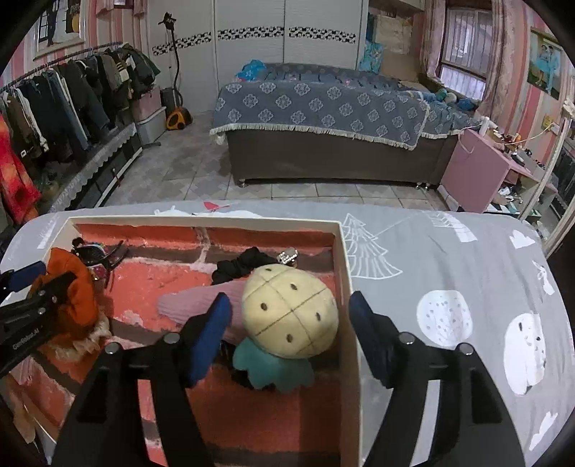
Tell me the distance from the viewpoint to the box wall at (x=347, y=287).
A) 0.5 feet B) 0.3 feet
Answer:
A)
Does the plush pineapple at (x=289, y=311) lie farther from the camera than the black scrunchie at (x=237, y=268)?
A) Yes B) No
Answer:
B)
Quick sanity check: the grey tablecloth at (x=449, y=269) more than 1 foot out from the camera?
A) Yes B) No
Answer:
B)
